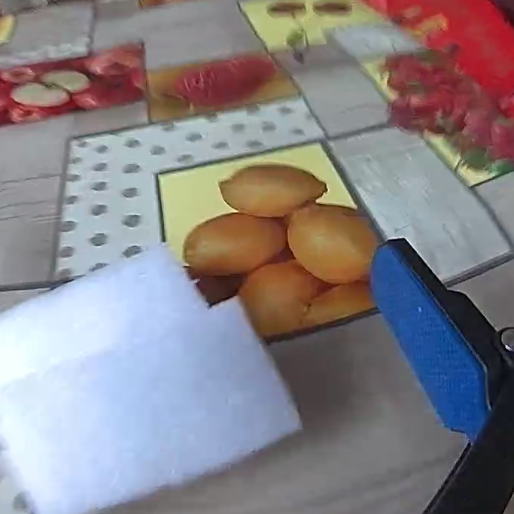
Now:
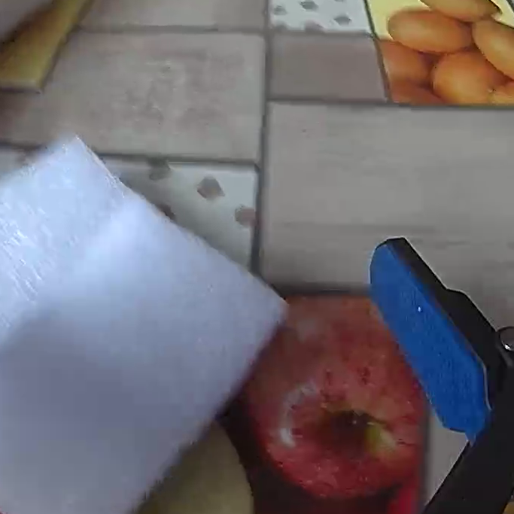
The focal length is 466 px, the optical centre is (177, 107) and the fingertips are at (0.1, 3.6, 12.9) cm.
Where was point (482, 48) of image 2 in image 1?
[296, 251]
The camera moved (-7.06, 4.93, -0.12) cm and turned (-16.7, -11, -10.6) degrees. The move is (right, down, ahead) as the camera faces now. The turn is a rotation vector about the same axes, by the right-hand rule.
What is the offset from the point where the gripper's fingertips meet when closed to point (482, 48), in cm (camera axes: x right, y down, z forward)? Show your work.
Same point in image 1: (296, 251)
Lens distortion: too large to triangulate
Depth by eye ≈ 19.6 cm
Right of the camera ≈ 15.3 cm
Down from the camera ≈ -3.0 cm
Offset = (right, down, depth) - fingertips = (15.3, -3.0, 19.6) - (0.1, 3.6, 12.9) = (15.2, -6.6, 6.7) cm
Would closing now pinch that exact spot? no
